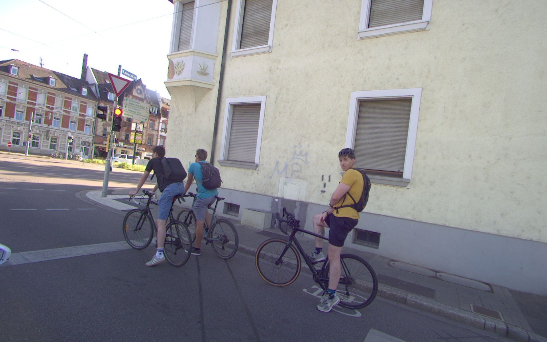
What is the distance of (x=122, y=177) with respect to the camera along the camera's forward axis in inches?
827

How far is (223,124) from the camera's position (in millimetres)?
8932

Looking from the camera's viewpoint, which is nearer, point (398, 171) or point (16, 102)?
point (398, 171)

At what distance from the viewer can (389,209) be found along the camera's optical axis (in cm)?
625

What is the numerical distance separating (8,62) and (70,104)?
9.74 metres

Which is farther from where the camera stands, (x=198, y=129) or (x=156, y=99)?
(x=156, y=99)

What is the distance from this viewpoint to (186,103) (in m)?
9.77

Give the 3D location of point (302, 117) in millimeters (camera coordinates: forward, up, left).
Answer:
(7471, 1569, -745)

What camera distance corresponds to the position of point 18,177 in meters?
12.5

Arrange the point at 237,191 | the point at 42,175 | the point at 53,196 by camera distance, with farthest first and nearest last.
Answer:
the point at 42,175 → the point at 53,196 → the point at 237,191

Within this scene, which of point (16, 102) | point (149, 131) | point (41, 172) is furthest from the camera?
point (149, 131)

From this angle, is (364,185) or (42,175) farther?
(42,175)

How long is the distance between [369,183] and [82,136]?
204 feet

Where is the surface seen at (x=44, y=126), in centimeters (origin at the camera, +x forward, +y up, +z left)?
(4778, 857, 3906)

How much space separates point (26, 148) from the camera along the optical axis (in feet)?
138

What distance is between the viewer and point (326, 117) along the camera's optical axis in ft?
23.4

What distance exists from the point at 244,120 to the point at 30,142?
54.6 metres

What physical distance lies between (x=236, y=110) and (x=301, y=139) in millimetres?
2640

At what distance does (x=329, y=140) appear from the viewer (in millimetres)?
7066

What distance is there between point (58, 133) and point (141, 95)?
57.9 feet

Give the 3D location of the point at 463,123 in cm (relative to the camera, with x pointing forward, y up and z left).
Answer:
(563, 107, -379)

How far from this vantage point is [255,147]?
332 inches

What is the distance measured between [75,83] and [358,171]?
6604cm
